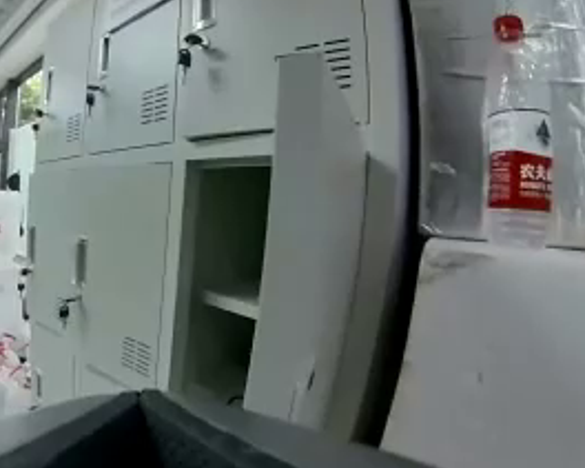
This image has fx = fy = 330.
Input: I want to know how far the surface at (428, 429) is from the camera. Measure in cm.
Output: The depth is 28.8 cm.
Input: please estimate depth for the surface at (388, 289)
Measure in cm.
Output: The surface at (388, 289) sits about 38.0 cm away.
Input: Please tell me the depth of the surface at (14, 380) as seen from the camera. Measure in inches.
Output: 41.5 in or so.
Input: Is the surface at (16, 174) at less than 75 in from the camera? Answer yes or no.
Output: no
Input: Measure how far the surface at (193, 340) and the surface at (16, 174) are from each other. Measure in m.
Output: Approximately 3.138 m.
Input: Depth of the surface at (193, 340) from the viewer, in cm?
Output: 54.3 cm from the camera.
